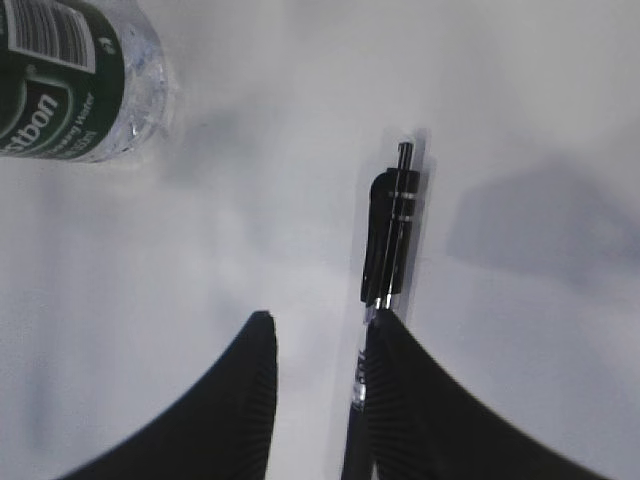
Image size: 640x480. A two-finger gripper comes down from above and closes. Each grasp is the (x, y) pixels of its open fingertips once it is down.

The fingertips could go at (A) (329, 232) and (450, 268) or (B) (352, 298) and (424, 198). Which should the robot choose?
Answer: A

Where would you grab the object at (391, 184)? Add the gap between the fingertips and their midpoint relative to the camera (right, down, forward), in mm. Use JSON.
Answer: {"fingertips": [[341, 216], [446, 233]], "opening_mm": 38, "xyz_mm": [25, 1, 174]}

